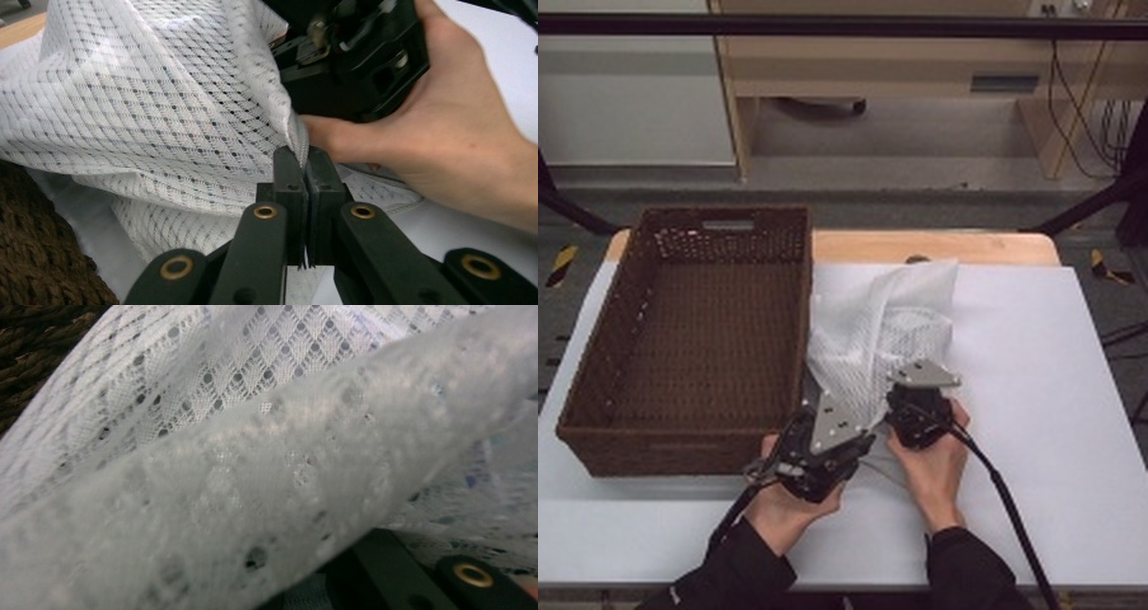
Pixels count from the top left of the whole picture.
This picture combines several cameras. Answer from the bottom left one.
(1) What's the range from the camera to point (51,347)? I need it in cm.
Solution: 11.3 cm
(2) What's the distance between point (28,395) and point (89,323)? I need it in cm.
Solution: 4.0 cm
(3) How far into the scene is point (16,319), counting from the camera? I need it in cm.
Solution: 9.9 cm
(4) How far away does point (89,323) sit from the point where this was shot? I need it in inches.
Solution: 4.7 in
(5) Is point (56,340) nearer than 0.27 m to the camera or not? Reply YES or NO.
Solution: YES
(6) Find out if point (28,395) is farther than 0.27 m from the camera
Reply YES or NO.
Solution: NO
